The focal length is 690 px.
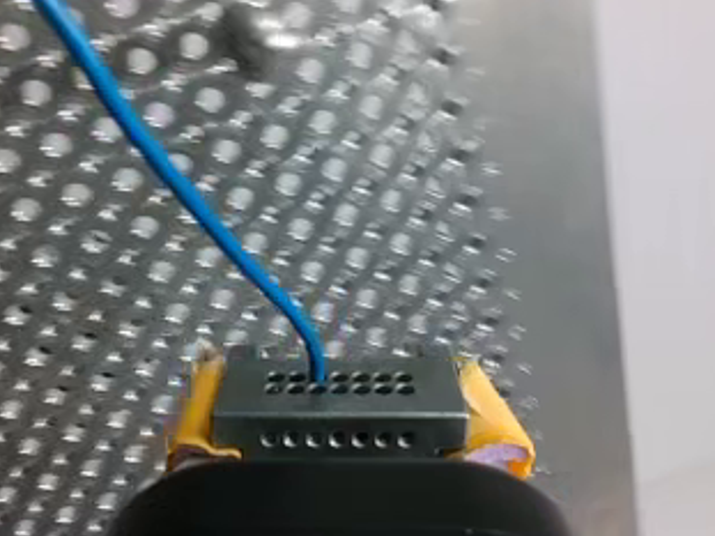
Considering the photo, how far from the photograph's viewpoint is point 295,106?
27.4 centimetres

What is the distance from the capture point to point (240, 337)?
30.2 cm

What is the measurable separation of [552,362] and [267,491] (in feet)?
0.903

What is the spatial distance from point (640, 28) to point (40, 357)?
0.284 meters

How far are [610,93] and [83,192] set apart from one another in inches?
8.57

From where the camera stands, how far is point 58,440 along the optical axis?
0.302 meters

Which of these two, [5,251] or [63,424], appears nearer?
[5,251]

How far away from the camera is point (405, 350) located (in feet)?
1.046

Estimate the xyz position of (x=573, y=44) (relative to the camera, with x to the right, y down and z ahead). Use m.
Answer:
(0.085, -0.088, 0.282)

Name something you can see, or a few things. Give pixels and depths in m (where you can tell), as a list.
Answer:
- black perforated block (341, 410): 0.110 m
- cable (180, 189)

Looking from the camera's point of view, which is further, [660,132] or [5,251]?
[660,132]

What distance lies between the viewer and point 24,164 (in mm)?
261

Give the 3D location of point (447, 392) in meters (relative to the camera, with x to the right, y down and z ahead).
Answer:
(0.015, 0.020, 0.113)

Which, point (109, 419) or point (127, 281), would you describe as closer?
point (127, 281)

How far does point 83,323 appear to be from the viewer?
286 mm

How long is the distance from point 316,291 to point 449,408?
0.635 ft

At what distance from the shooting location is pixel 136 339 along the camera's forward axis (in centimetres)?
29.3

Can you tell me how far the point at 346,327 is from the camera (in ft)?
1.015
